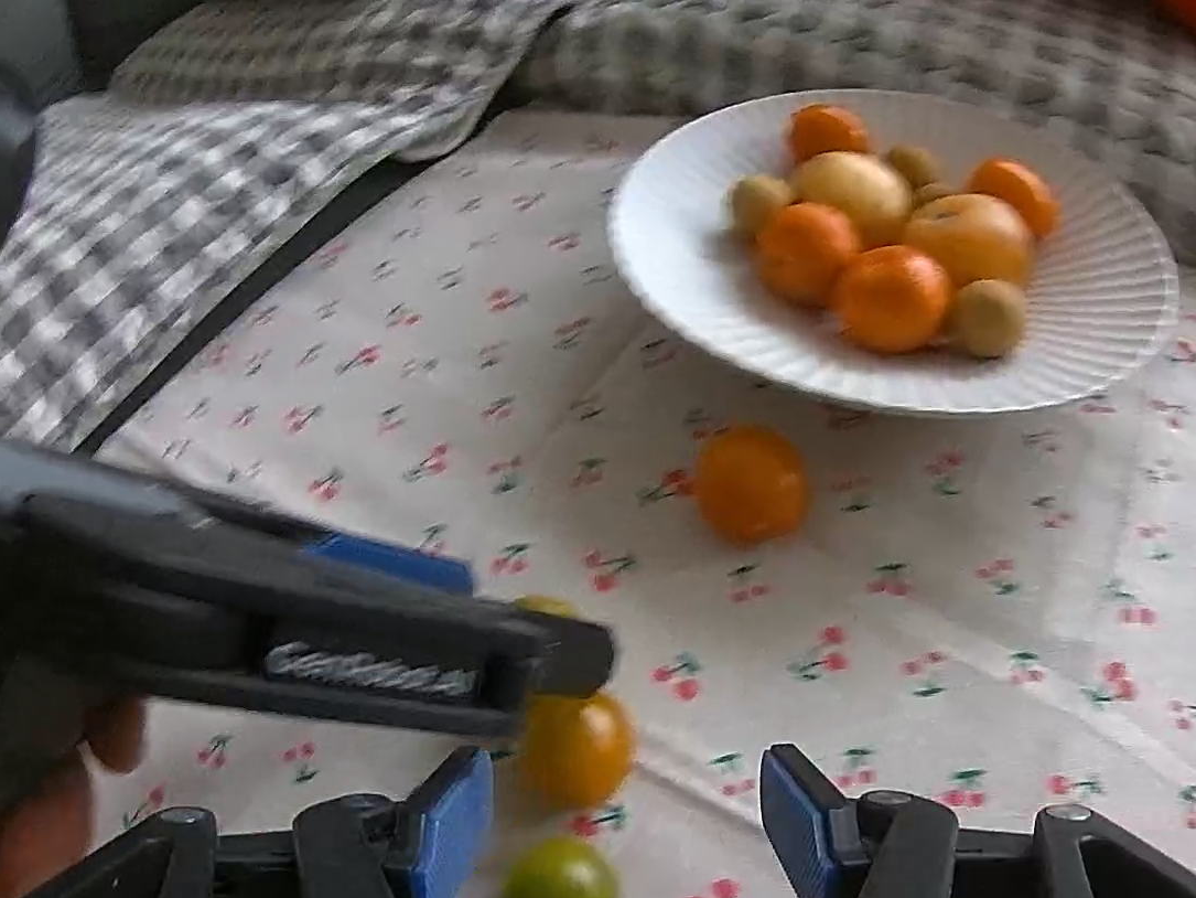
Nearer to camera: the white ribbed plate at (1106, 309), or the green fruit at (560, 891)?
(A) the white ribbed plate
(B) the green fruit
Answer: B
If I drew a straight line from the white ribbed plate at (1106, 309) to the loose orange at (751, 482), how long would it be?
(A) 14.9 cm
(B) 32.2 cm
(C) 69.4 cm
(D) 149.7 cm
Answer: A
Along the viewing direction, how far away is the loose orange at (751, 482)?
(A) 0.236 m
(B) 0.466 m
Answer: A
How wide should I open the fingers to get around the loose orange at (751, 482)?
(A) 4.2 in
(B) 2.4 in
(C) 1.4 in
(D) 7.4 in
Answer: C
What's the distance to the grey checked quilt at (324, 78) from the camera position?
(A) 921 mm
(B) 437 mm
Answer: B
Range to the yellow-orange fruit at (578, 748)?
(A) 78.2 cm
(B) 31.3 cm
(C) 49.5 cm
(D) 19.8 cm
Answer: D
